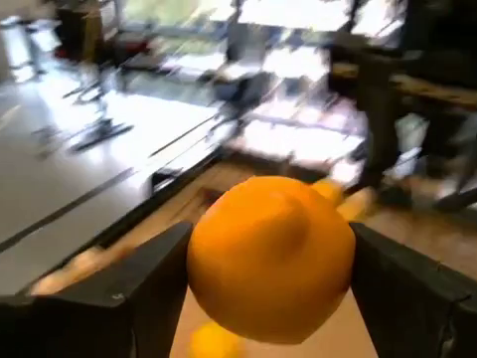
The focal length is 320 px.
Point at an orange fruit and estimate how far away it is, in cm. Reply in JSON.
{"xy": [271, 245], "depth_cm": 8.3}
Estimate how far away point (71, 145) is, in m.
2.929
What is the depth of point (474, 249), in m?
0.561
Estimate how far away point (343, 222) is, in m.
0.095
